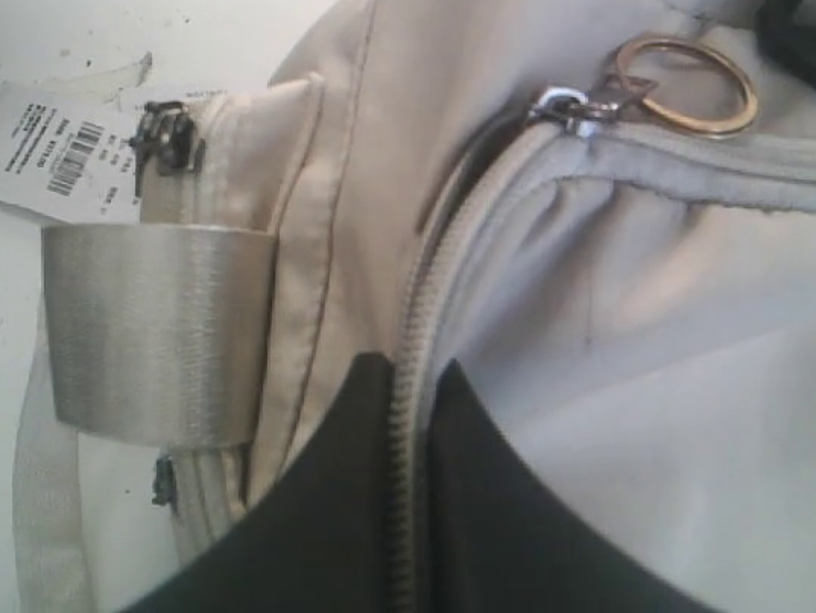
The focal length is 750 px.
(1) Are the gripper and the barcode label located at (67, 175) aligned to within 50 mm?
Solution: no
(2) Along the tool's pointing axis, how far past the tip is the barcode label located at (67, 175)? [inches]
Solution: around 6.5 in
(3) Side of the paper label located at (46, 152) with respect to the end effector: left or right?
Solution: left
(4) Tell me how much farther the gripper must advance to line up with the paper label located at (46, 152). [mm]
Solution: around 170 mm
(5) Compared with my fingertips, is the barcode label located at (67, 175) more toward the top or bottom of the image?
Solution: top
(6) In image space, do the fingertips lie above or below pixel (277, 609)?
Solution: above
